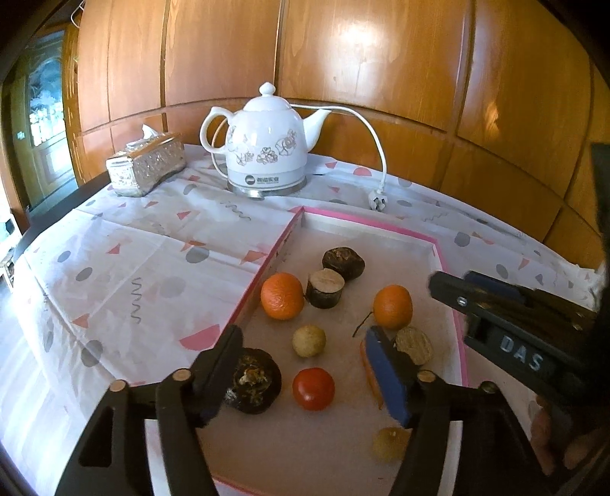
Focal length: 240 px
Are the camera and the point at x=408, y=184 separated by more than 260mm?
Yes

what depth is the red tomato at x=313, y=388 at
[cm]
13.8cm

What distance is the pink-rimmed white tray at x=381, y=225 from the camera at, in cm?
28.9cm

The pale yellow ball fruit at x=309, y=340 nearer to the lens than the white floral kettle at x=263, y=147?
Yes

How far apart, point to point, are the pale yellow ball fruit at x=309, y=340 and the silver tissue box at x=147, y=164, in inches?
18.5in

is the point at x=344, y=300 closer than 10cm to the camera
No

